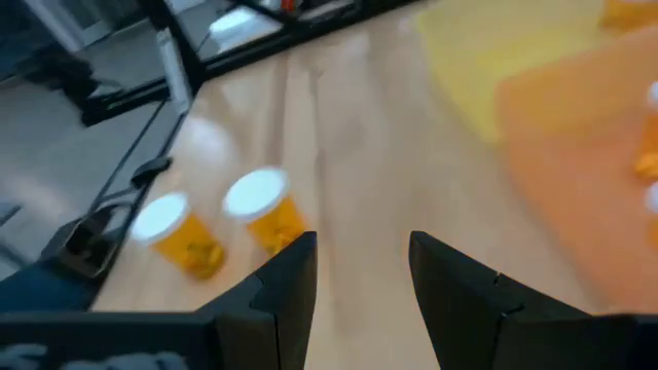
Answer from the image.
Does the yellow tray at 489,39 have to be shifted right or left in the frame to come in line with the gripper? Left
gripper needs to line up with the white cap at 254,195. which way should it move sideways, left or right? Left
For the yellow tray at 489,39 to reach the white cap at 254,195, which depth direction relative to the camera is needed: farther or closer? Closer
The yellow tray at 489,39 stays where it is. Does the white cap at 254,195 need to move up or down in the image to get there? Up
